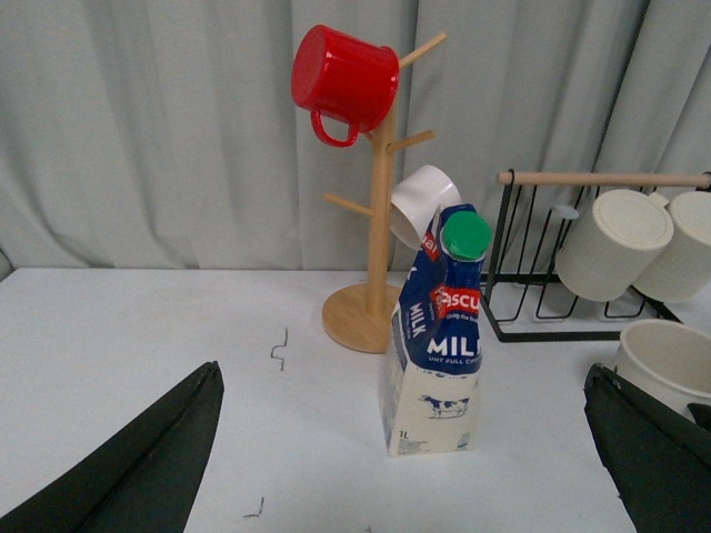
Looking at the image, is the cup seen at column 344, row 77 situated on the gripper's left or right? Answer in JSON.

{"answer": "left"}

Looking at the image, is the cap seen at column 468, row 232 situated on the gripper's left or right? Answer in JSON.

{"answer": "right"}

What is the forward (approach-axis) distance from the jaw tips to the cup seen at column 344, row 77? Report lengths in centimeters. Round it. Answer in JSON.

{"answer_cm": 29}

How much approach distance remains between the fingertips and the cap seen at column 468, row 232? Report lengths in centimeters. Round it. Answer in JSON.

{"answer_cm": 18}

